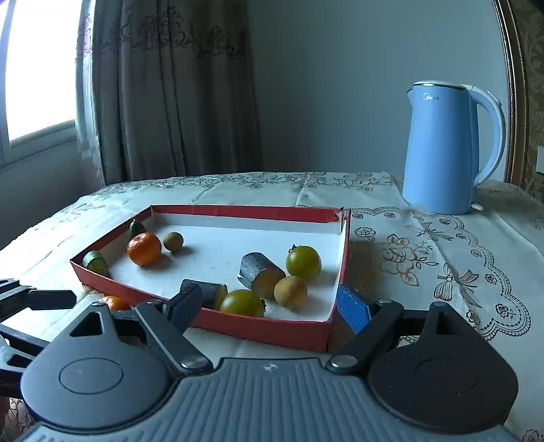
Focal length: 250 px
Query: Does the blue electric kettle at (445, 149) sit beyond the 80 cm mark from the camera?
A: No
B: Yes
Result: A
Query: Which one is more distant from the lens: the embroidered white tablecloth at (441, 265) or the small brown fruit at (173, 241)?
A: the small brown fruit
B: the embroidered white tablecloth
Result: A
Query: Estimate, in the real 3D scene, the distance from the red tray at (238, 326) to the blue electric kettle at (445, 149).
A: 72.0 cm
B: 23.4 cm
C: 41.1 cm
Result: C
